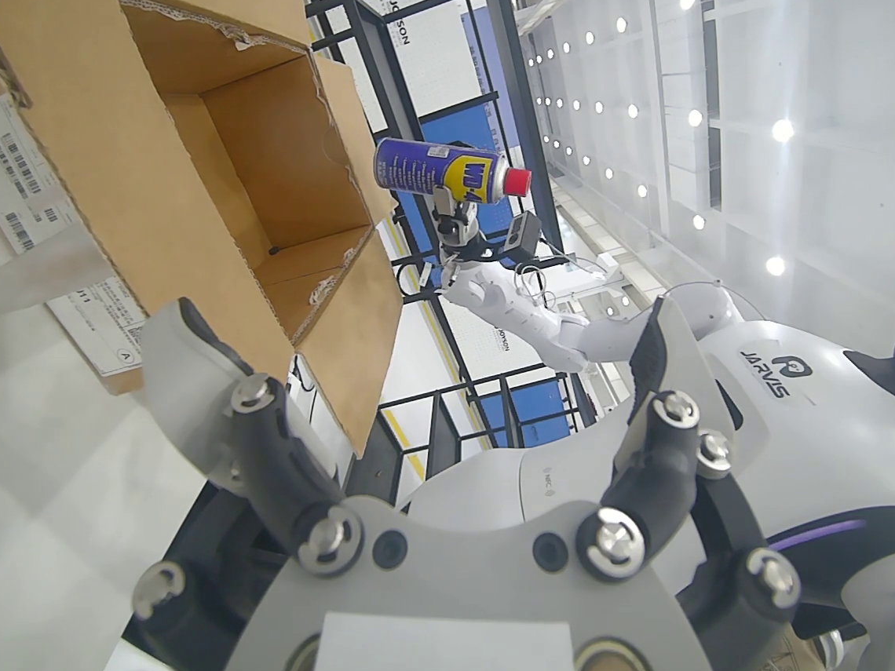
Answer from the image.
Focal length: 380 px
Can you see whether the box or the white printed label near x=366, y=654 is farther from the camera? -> The box.
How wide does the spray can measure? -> 5.5cm.
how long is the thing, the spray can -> 19.6cm.
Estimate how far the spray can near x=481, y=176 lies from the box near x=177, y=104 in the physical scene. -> 36.1cm.
